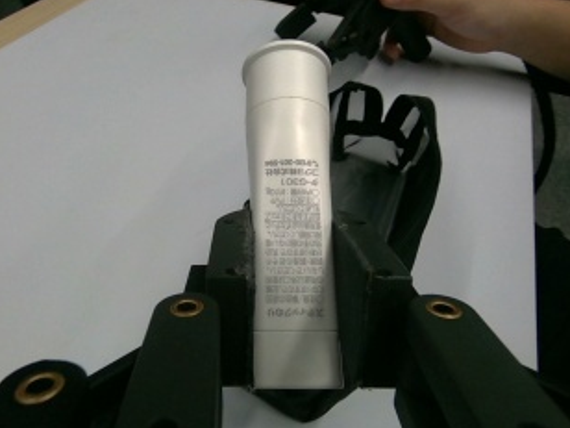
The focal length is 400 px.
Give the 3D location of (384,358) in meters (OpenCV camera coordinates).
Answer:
(0.019, 0.028, 0.079)

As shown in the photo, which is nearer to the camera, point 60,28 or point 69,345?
point 69,345

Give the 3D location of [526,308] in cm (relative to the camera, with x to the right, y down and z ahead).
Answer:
(14.0, 5.5, 24.3)

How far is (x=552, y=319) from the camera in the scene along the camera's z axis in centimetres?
35.5

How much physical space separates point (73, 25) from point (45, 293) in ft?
1.161

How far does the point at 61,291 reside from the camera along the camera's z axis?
22.5cm

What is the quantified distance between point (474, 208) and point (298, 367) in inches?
9.75

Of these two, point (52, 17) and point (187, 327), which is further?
point (52, 17)

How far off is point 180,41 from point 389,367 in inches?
16.86

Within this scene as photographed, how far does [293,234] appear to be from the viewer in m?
0.095

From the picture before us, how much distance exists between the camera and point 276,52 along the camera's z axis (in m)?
0.126

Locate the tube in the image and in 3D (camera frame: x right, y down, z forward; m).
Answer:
(291,215), at (0.001, 0.000, 0.097)

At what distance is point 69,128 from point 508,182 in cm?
34.9

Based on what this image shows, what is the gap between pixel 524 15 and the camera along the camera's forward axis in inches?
14.41

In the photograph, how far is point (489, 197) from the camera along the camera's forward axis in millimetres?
302

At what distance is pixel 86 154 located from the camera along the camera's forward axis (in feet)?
0.992

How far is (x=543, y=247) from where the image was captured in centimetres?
41.2
